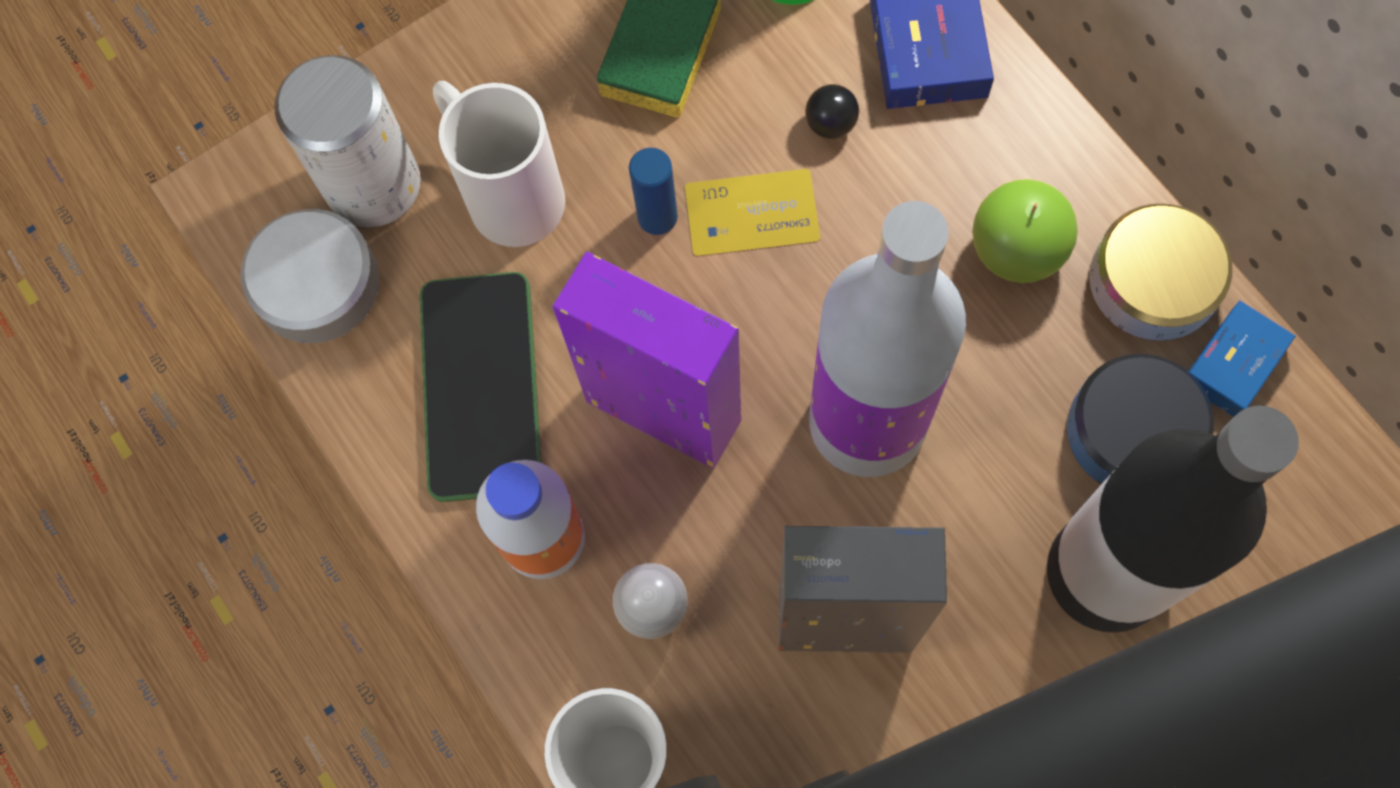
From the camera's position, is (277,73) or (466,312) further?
(277,73)

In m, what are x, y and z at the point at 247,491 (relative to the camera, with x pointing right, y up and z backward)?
(-0.513, -0.111, -1.716)

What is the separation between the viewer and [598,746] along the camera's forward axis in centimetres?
91.5

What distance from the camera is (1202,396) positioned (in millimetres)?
936

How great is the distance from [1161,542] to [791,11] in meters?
0.500

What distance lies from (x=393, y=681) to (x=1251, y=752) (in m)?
1.362

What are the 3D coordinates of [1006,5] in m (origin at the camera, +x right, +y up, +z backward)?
(0.261, 0.331, -1.289)

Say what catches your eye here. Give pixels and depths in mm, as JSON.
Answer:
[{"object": "box", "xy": [652, 358], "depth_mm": 808}, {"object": "cup", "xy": [605, 742], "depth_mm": 915}]

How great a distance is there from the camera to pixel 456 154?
97.0 centimetres

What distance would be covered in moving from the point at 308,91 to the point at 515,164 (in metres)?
0.161

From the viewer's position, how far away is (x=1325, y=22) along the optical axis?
946 millimetres

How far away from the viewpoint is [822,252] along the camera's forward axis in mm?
1011

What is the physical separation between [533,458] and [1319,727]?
63.5 cm

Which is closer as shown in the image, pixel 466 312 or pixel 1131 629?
pixel 1131 629

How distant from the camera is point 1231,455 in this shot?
25.78 inches

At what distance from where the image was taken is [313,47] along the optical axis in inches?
74.30

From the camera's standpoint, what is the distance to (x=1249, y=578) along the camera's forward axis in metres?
0.936
